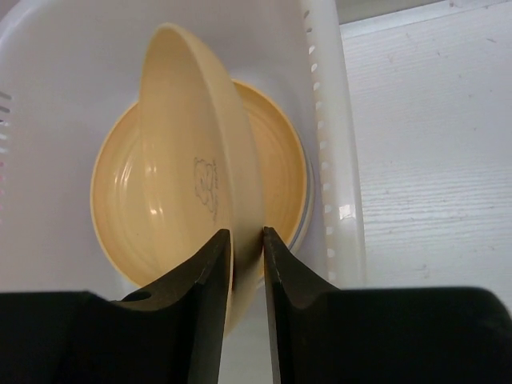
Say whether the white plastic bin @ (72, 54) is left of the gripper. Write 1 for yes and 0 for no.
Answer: 1
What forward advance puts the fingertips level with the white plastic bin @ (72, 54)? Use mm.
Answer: about 198 millimeters
